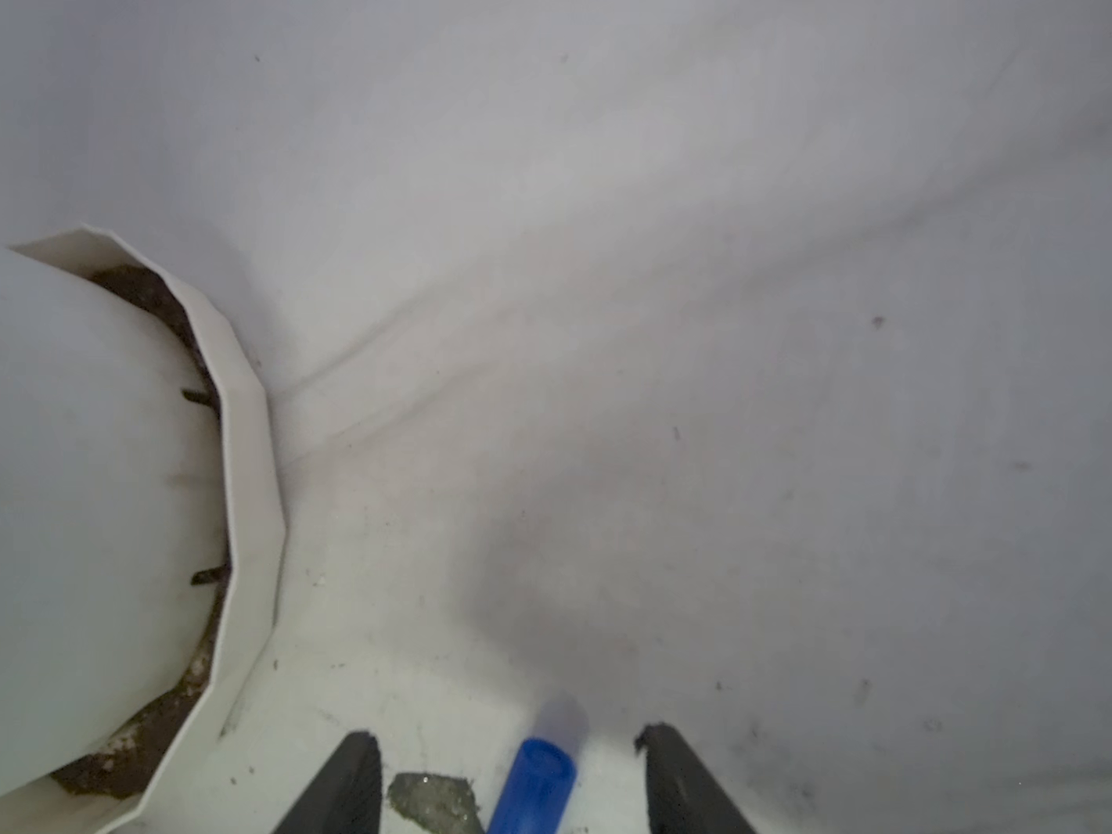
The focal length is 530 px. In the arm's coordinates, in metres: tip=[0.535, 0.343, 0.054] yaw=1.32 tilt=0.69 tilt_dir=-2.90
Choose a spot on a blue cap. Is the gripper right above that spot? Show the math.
Blue cap: at (542, 774)
Spot straight below the gripper: (544, 719)
Error right in the image ≈ 0.002 m
Error up in the image ≈ -0.008 m
Image right, in the arm's axes = (cos(yaw), sin(yaw)) = (cos(1.32), sin(1.32)) = (0.248, 0.969)
Image up, in the arm's axes = (-sin(yaw), cos(yaw)) = (-0.969, 0.248)
Move = error right × image right + error up × image up = 0.002 × (0.248, 0.969) + (-0.008) × (-0.969, 0.248) = (0.008, 0.000) m
New position = tip + move = (0.535, 0.343) + (0.008, 0.000) = (0.543, 0.343) m
Length of the move = √(0.008² + 0.000²) = 0.008 m
Lined up (within 0.02 m)? 0.008 < 0.02, so yes
